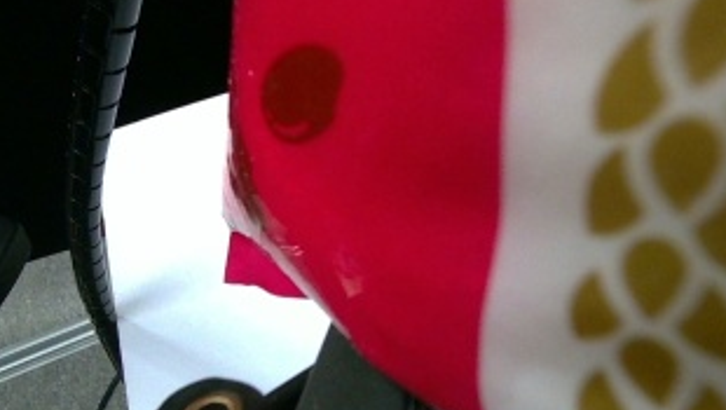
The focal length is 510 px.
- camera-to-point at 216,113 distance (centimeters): 39
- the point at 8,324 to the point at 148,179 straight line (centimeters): 115
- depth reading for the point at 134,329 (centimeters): 24
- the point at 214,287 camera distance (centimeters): 25
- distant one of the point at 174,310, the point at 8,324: point at 8,324
